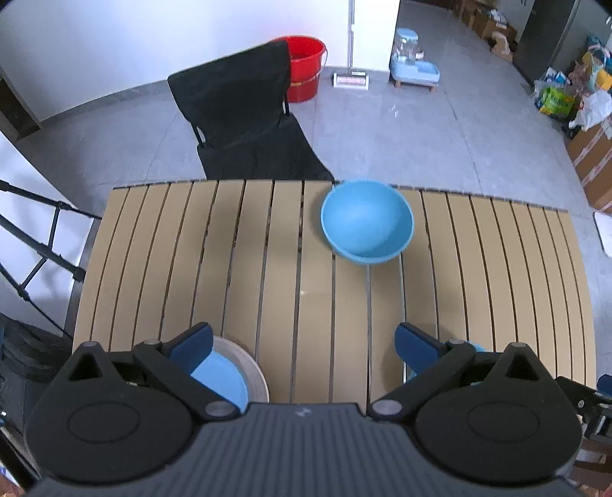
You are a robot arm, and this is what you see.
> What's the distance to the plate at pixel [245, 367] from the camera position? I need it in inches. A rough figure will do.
The camera is 15 inches from the plate at pixel [245, 367].
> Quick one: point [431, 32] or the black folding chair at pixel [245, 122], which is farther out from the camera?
Point [431, 32] is farther.
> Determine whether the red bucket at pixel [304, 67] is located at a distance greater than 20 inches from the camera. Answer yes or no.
Yes.
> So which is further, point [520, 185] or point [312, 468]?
Point [520, 185].
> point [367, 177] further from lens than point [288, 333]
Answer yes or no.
Yes.
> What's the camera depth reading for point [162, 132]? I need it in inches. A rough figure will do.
Its depth is about 51 inches.
